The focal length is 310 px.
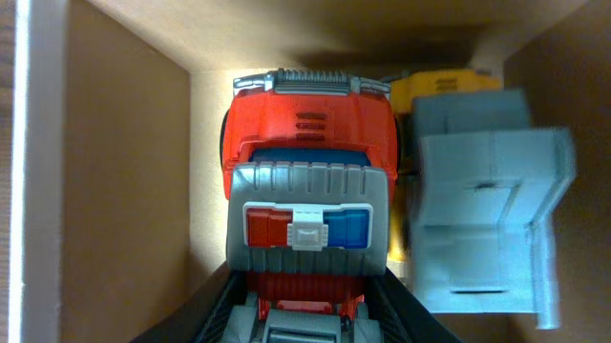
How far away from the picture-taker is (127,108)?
0.425ft

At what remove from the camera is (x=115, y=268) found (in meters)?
0.124

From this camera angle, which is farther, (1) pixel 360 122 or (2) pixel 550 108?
(2) pixel 550 108

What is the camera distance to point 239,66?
0.584 feet

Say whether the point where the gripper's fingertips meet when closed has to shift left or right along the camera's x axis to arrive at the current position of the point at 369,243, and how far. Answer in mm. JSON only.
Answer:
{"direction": "right", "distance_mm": 17}

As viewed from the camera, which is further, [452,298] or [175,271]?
[175,271]

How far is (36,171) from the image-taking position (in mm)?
91

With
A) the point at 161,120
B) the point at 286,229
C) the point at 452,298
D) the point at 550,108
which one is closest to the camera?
the point at 286,229

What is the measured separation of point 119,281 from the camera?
0.414 feet

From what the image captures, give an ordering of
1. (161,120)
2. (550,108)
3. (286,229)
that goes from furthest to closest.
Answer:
(161,120)
(550,108)
(286,229)

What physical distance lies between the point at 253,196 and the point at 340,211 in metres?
0.022

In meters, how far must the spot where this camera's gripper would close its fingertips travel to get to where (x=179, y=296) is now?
0.116

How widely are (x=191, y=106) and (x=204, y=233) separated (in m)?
0.079

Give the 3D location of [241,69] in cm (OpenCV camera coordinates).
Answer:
(-3.6, -6.0, 18.3)

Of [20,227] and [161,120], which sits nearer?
[20,227]

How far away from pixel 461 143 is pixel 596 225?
0.061m

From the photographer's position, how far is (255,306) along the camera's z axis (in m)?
0.081

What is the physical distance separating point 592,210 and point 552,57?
63 mm

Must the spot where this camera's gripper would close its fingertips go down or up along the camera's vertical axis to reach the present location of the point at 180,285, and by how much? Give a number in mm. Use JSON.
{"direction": "down", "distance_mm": 32}

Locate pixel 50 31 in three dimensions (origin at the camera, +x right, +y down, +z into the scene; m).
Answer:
(-0.077, -0.042, 0.094)

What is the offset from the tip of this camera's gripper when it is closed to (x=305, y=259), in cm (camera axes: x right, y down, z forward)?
(0.1, -1.2, -1.5)

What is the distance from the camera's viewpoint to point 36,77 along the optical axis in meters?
0.092

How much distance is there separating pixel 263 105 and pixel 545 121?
0.122m

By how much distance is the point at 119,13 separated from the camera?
11.7 cm

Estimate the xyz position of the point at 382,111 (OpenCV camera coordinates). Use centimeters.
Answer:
(2.4, -1.8, 9.3)

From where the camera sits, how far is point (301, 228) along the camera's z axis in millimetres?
78

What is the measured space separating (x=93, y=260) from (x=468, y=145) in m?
0.135
